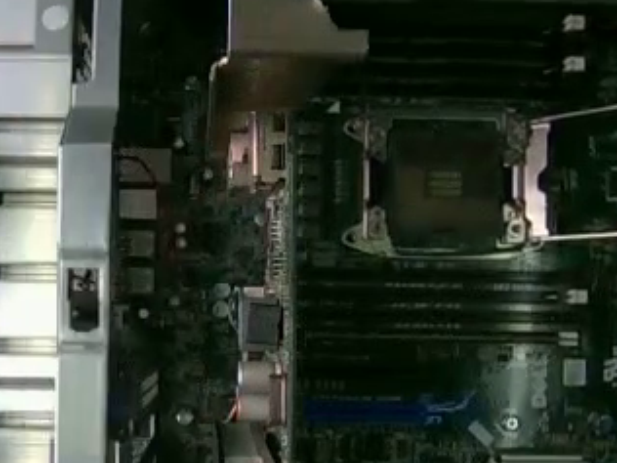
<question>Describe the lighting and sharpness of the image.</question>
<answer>Dim and somewhat blurry, with bright metal at left</answer>
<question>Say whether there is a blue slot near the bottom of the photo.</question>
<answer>Yes, there is a blue slot near the bottom.</answer>
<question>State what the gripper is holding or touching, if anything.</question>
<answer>Nothing that can be clearly seen</answer>
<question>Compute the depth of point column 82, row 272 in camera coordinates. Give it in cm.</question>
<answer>23.6</answer>
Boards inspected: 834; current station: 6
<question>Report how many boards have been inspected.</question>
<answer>834 boards have been inspected.</answer>
